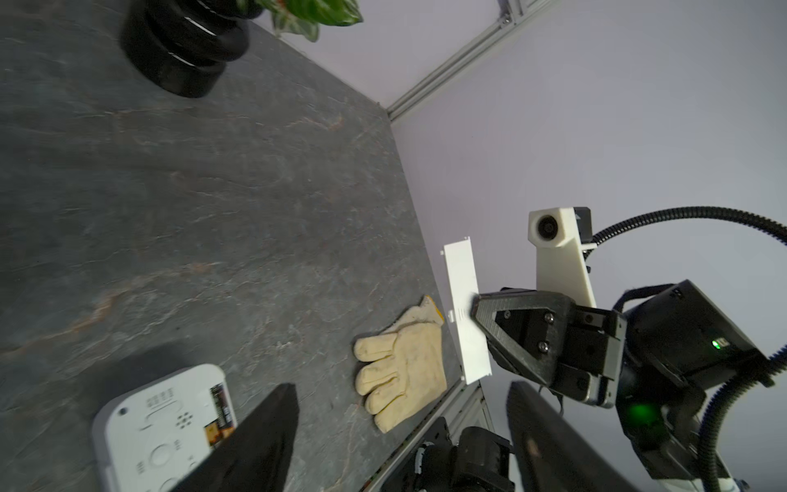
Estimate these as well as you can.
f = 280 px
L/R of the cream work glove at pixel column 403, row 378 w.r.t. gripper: right
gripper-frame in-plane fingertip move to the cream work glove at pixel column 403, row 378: right: 1.2 cm, down: 31.5 cm
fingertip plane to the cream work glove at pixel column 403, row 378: 25.9 cm
